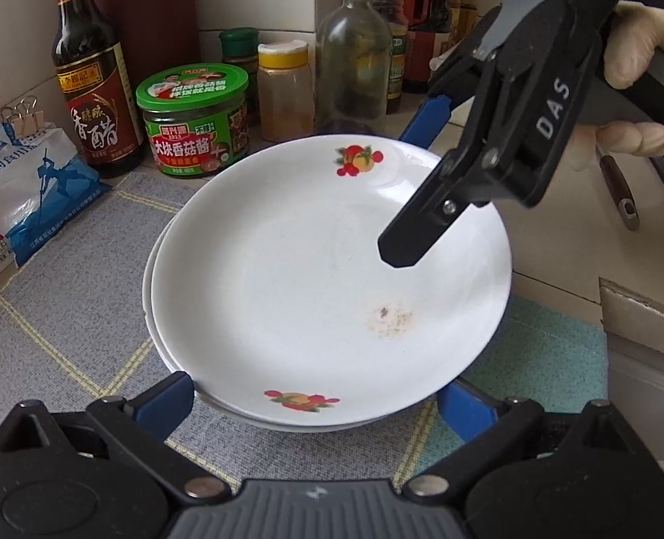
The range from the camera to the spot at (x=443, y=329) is 0.171 metres.
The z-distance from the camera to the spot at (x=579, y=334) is 0.213 metres.
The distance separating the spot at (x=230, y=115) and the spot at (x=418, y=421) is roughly 0.279 metres.
